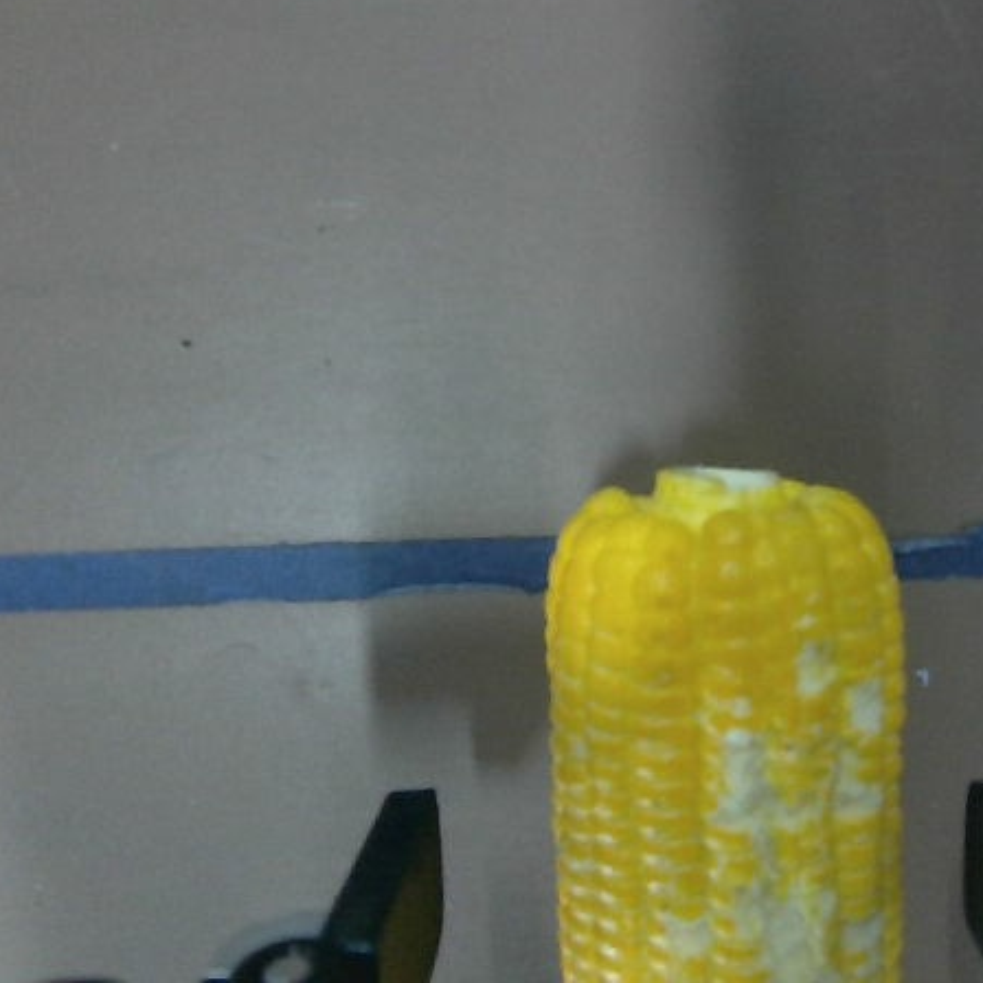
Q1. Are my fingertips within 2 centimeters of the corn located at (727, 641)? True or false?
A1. false

